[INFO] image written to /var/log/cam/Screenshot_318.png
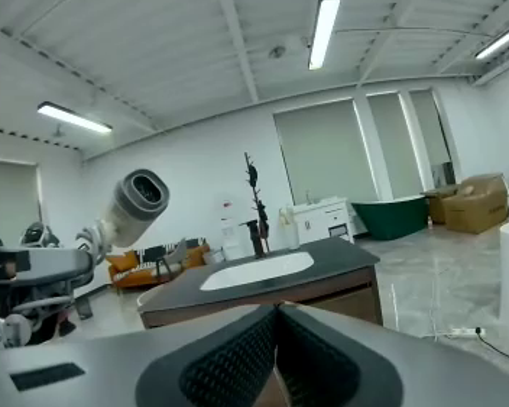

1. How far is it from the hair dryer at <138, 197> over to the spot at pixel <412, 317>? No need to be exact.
approx. 1.7 meters
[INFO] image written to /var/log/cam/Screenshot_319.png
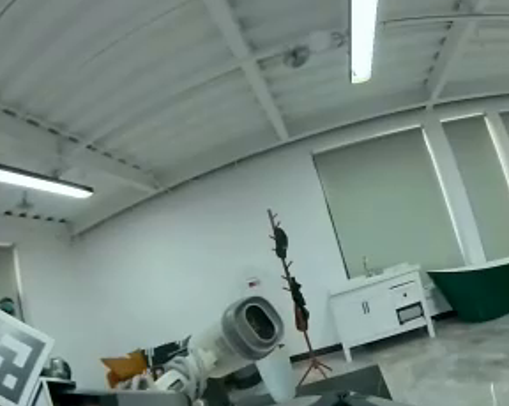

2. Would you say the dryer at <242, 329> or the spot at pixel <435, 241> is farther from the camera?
the spot at pixel <435, 241>
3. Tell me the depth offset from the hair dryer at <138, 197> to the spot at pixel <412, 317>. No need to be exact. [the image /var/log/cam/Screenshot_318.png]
approx. 0.9 meters
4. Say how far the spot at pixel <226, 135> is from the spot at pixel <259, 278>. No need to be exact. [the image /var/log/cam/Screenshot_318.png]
approx. 3.3 meters
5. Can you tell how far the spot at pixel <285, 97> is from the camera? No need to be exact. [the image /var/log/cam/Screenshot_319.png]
approx. 2.9 meters
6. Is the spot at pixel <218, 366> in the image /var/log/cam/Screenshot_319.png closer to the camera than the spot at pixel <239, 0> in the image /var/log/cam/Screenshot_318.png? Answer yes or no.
yes
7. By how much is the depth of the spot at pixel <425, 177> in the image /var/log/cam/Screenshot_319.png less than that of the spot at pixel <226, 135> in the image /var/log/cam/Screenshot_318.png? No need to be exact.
0.7 meters
